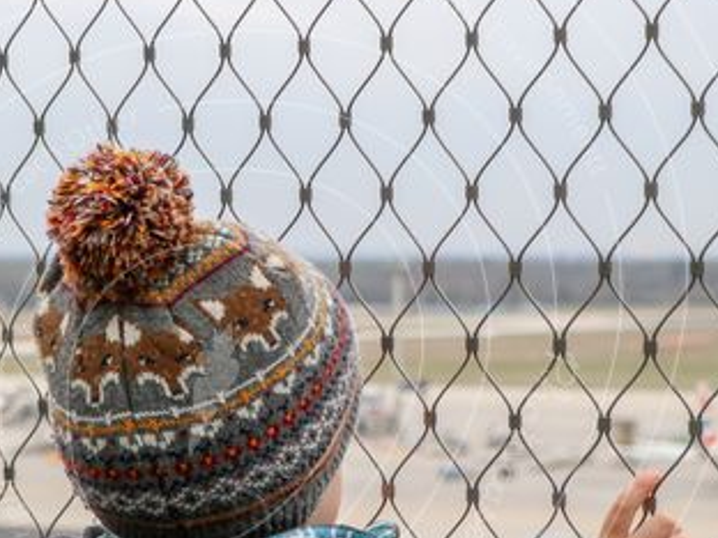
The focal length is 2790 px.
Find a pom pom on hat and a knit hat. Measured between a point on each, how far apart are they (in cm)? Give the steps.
Pom pom on hat: pixel (118, 219), depth ≈ 163.6 cm
Knit hat: pixel (185, 362), depth ≈ 162.0 cm
Offset in the image plane ≈ 9.3 cm
Depth offset = 163.6 - 162.0 = 1.6 cm
Total distance = √(offset in the image plane² + depth offset²) = √(9.3² + 1.6²) = 9.4 cm
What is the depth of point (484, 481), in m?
2.388
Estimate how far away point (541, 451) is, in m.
2.347
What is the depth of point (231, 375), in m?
1.620
